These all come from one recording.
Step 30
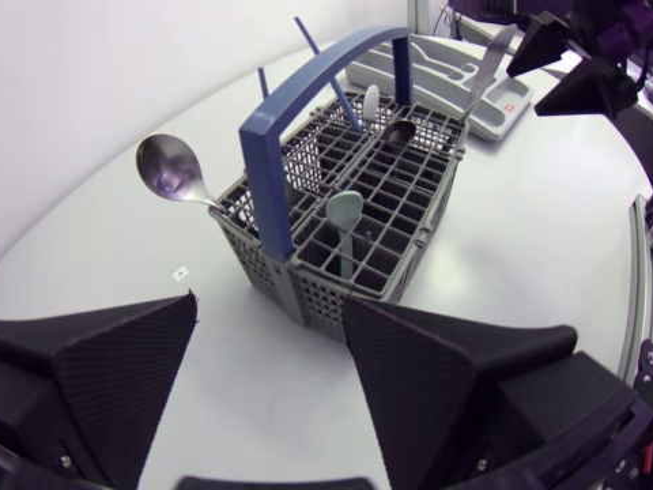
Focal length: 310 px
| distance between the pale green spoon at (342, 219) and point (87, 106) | 55.6 cm |
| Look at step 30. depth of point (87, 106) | 41.0 cm |
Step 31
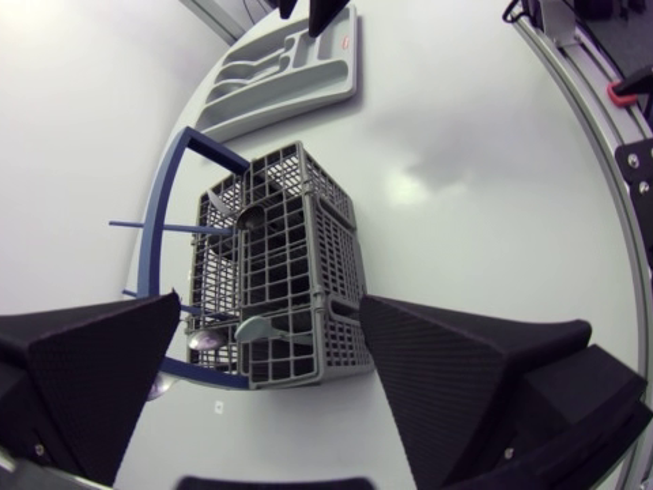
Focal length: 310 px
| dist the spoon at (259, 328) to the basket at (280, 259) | 6.5 cm |
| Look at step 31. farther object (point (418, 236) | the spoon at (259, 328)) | point (418, 236) |
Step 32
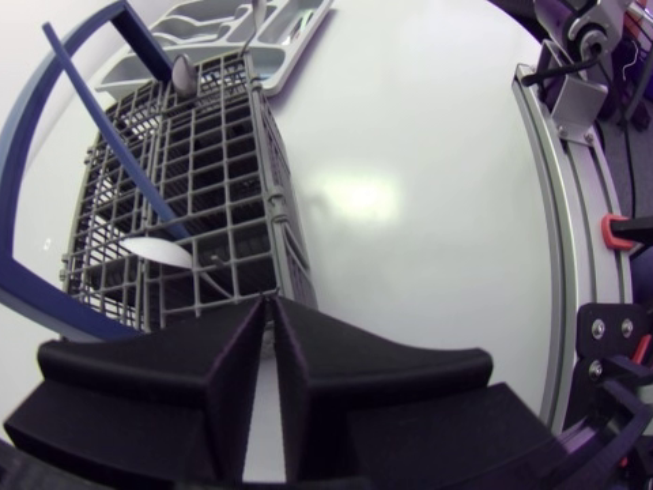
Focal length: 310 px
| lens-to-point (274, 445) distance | 20.1 cm |
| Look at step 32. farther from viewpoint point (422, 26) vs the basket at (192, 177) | point (422, 26) |
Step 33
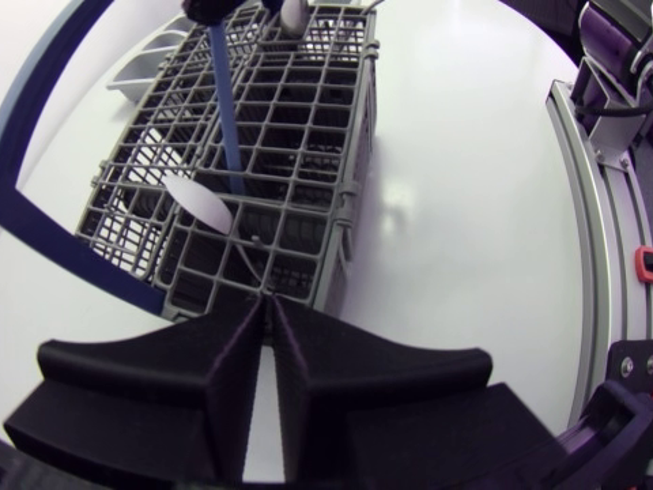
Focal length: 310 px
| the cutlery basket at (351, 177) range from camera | 14.6 cm |
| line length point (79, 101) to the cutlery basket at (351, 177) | 75.1 cm |
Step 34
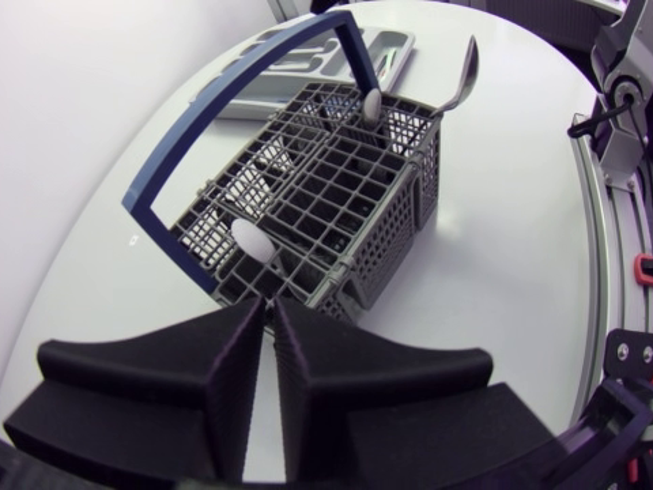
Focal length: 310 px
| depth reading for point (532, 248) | 26.9 cm |
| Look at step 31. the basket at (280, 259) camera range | 25.9 cm |
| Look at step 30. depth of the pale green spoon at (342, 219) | 20.2 cm |
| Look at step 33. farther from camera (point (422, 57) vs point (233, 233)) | point (422, 57) |
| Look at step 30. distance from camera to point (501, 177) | 39.1 cm |
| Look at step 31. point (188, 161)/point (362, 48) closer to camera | point (362, 48) |
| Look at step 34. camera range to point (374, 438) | 3.7 cm |
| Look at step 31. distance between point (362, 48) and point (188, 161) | 45.6 cm |
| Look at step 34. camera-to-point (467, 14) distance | 51.9 cm |
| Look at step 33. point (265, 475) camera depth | 18.0 cm |
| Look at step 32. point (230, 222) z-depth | 14.3 cm |
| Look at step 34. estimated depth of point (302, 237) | 20.6 cm |
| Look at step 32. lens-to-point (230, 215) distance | 14.4 cm |
